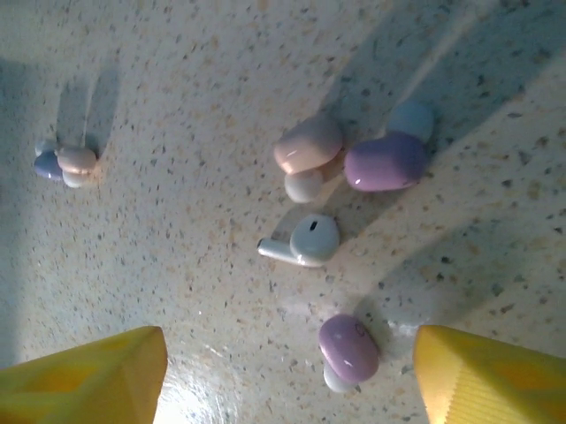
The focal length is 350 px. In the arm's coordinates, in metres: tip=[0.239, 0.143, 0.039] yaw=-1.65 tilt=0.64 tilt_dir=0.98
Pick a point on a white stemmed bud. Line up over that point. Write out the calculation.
White stemmed bud: pixel (302, 243)
Spot straight below the gripper: (337, 304)
Gap right in the picture ~ -0.006 m
Gap up in the picture ~ 0.024 m
Picture right, in the arm's axes = (cos(yaw), sin(yaw)) = (cos(-1.65), sin(-1.65)) = (-0.079, -0.997)
Picture up, in the arm's axes = (-sin(yaw), cos(yaw)) = (0.997, -0.079)
Move = gap right * picture right + gap up * picture up = -0.006 * (-0.079, -0.997) + 0.024 * (0.997, -0.079) = (0.024, 0.004) m
Target = tip + move = (0.239, 0.143) + (0.024, 0.004) = (0.263, 0.147) m
Length of the move = sqrt(0.024**2 + 0.004**2) = 0.024 m
Already lined up (within 0.02 m)? 0.024 >= 0.02, so no
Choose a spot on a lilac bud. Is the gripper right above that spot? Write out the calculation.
Lilac bud: pixel (349, 347)
Spot straight below the gripper: (337, 304)
Gap right in the picture ~ 0.009 m
Gap up in the picture ~ -0.008 m
Picture right, in the arm's axes = (cos(yaw), sin(yaw)) = (cos(-1.65), sin(-1.65)) = (-0.079, -0.997)
Picture up, in the arm's axes = (-sin(yaw), cos(yaw)) = (0.997, -0.079)
Move = gap right * picture right + gap up * picture up = 0.009 * (-0.079, -0.997) + (-0.008) * (0.997, -0.079) = (-0.009, -0.008) m
Target = tip + move = (0.239, 0.143) + (-0.009, -0.008) = (0.230, 0.135) m
Length of the move = sqrt((-0.009)**2 + (-0.008)**2) = 0.012 m
Lined up (within 0.02 m)? 0.012 < 0.02, so yes
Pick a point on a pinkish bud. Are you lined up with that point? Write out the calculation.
Pinkish bud: pixel (309, 144)
Spot straight below the gripper: (337, 304)
Gap right in the picture ~ -0.003 m
Gap up in the picture ~ 0.054 m
Picture right, in the arm's axes = (cos(yaw), sin(yaw)) = (cos(-1.65), sin(-1.65)) = (-0.079, -0.997)
Picture up, in the arm's axes = (-sin(yaw), cos(yaw)) = (0.997, -0.079)
Move = gap right * picture right + gap up * picture up = -0.003 * (-0.079, -0.997) + 0.054 * (0.997, -0.079) = (0.054, -0.001) m
Target = tip + move = (0.239, 0.143) + (0.054, -0.001) = (0.293, 0.142) m
Length of the move = sqrt(0.054**2 + (-0.001)**2) = 0.054 m
Lined up (within 0.02 m)? 0.054 >= 0.02, so no
